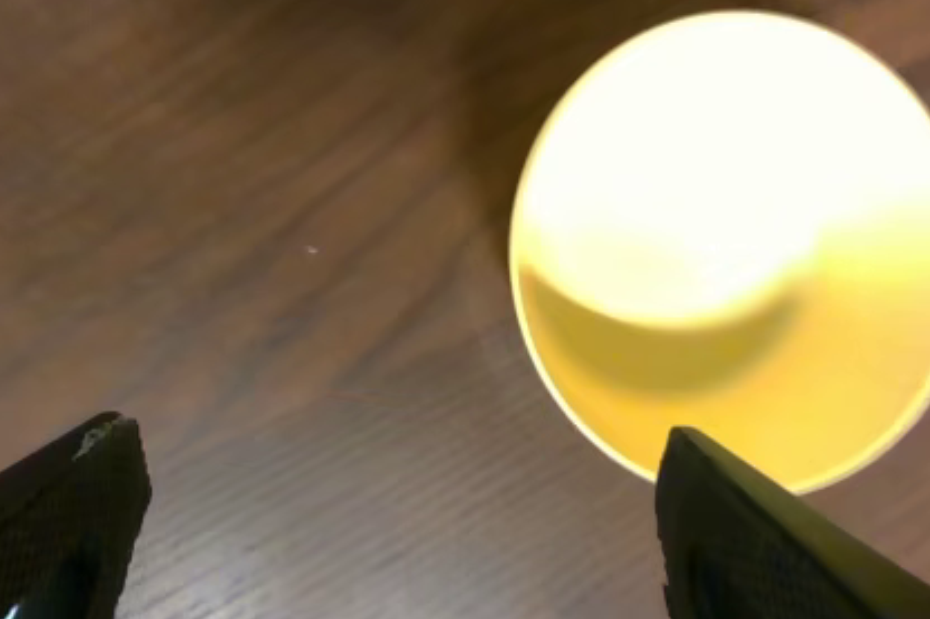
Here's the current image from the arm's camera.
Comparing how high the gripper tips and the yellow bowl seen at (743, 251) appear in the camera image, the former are lower.
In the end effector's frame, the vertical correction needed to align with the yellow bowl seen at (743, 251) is 32 millimeters down.
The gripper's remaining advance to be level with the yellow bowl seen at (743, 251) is 128 millimeters.
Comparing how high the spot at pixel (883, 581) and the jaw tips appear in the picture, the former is lower.
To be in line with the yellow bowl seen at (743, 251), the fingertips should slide 108 millimeters right.
